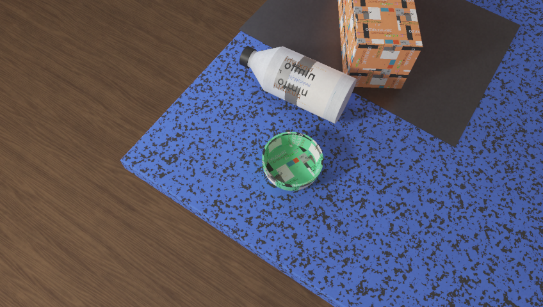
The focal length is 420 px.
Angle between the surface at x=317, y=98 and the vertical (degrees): 33°
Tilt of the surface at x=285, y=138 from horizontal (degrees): 82°
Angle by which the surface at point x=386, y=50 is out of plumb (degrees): 0°
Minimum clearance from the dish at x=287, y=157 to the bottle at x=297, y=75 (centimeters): 4 cm
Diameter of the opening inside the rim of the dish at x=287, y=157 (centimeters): 8 cm
